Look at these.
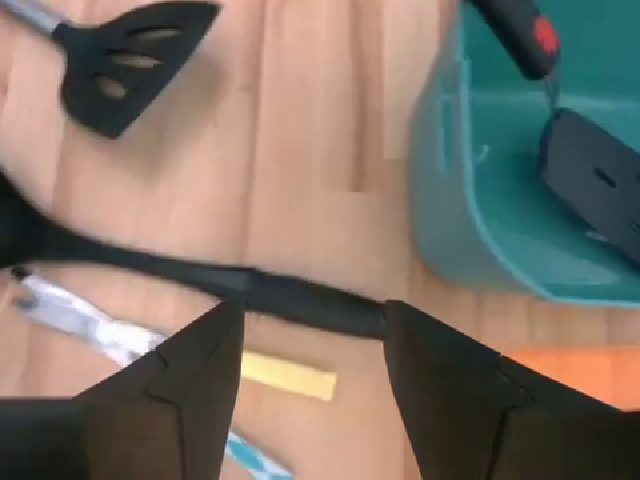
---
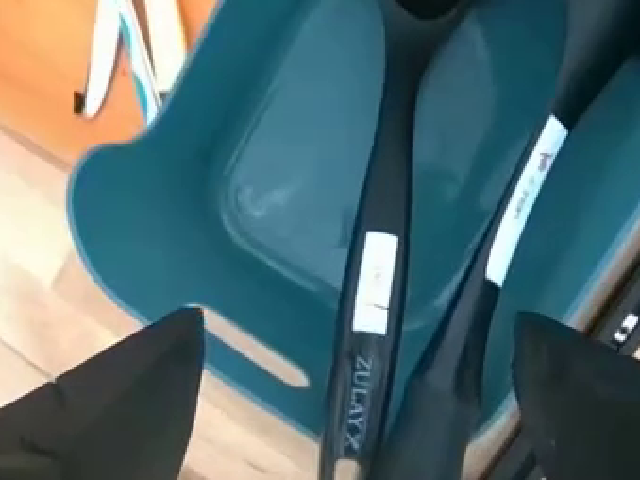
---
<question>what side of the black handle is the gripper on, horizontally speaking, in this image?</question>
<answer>left</answer>
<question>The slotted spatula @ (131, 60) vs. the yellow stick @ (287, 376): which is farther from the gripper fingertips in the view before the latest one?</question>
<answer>slotted spatula</answer>
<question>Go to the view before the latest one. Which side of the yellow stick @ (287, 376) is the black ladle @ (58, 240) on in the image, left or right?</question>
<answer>left</answer>
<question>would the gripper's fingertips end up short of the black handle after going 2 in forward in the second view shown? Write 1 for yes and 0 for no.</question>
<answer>1</answer>
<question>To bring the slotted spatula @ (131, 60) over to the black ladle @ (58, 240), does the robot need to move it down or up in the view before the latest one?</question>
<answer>down</answer>
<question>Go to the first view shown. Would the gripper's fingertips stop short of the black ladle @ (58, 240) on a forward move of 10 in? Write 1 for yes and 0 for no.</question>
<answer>0</answer>
